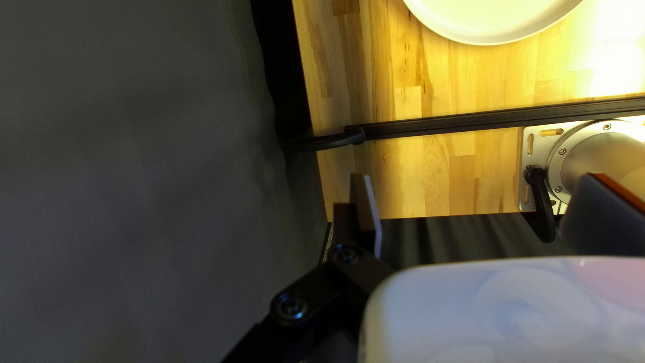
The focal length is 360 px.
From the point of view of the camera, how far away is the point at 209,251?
41.3cm

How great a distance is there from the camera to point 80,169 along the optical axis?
266 millimetres

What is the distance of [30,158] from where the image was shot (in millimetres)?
232

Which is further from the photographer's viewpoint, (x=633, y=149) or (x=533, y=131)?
(x=533, y=131)

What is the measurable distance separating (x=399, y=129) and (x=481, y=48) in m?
0.138

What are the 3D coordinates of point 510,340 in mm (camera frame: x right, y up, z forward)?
(33, -26, 62)

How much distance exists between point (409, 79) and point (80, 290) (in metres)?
0.421

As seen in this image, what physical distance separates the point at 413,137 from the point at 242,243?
0.927ft

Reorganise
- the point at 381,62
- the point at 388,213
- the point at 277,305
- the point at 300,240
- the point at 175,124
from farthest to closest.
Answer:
the point at 300,240 → the point at 388,213 → the point at 381,62 → the point at 175,124 → the point at 277,305

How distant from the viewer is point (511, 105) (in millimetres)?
465

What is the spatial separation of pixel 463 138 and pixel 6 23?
0.480 meters

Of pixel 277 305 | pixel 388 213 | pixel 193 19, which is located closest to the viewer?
pixel 277 305

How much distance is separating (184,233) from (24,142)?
169mm

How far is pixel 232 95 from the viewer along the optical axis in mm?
490

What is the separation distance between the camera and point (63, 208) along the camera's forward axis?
251 millimetres

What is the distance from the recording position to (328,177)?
55.5 cm

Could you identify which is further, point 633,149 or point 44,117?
point 633,149

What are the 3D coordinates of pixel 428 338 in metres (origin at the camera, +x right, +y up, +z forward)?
(0.019, -0.027, 0.065)

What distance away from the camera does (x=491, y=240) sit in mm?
554

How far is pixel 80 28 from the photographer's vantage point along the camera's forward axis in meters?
0.274

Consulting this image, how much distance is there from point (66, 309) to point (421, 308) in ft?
0.895

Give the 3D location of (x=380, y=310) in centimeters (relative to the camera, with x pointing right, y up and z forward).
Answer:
(1.2, -2.4, 7.1)

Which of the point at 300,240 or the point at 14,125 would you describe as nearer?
the point at 14,125
